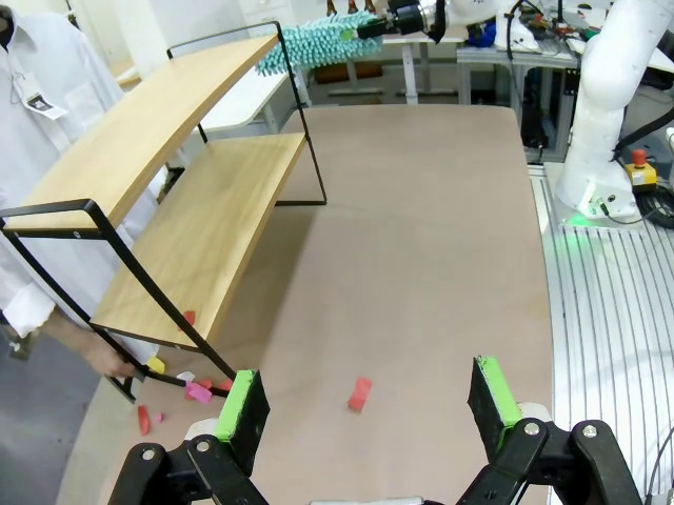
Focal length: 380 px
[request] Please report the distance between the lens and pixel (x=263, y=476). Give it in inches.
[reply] Approximately 16.6 inches.
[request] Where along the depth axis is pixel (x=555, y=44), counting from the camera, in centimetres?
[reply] Approximately 153.0 centimetres.
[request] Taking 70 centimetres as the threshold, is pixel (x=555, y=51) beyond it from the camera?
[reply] Yep.
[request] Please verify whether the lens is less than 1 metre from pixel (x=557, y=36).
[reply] Nope.
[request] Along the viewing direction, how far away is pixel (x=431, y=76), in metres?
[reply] Approximately 3.017 metres.
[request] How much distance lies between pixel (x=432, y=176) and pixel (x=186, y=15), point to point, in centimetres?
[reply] Approximately 174.3 centimetres.
